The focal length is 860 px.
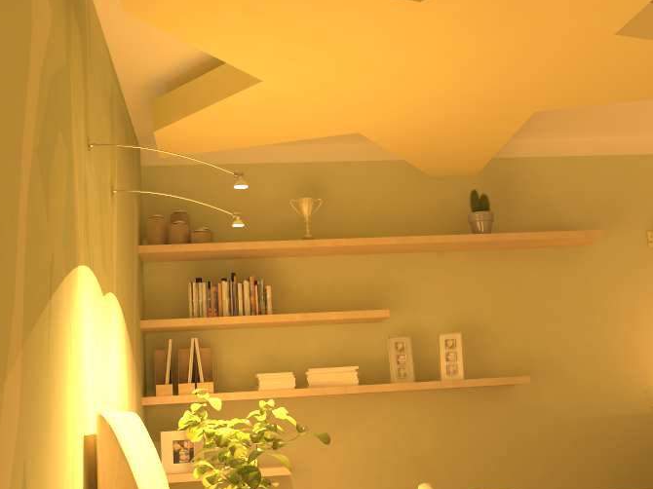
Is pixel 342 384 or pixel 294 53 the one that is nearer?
pixel 294 53

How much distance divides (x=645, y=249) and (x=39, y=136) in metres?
4.09

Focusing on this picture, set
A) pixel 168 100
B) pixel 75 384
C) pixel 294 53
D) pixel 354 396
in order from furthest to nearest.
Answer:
1. pixel 354 396
2. pixel 168 100
3. pixel 294 53
4. pixel 75 384

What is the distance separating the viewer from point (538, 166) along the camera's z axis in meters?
5.26

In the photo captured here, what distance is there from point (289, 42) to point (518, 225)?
2.52 meters

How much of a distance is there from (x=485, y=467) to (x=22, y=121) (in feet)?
12.0

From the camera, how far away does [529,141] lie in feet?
17.3

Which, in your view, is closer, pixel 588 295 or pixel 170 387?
pixel 170 387

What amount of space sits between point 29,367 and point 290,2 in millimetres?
1480

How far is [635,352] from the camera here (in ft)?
16.8

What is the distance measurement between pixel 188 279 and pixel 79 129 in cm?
220

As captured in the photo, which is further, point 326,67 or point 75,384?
point 326,67

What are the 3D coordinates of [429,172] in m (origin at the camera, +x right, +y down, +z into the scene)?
(0.58, -0.41, 4.93)

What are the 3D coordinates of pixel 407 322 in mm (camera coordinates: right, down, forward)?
(471, 454, 4984)

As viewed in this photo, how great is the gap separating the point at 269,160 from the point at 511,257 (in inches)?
60.6

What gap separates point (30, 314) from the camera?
1933 millimetres

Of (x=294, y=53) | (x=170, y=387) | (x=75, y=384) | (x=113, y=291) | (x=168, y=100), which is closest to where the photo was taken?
(x=75, y=384)

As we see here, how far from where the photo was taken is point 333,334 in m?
4.92

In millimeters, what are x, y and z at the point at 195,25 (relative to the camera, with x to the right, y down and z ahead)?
(-438, -730, 2919)

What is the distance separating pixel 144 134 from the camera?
4758mm

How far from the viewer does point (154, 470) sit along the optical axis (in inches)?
126

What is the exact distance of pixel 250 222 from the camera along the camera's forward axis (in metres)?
4.99

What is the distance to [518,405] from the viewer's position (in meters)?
4.97
